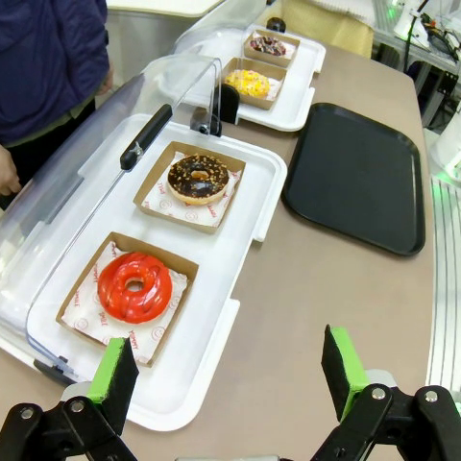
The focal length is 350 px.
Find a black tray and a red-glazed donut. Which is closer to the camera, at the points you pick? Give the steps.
Black tray: at (353, 178), depth ≈ 58.9 cm
Red-glazed donut: at (130, 306), depth ≈ 39.5 cm
Depths: 39.5 < 58.9
Answer: red-glazed donut
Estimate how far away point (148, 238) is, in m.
0.490
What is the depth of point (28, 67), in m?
0.499
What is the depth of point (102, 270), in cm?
43.6
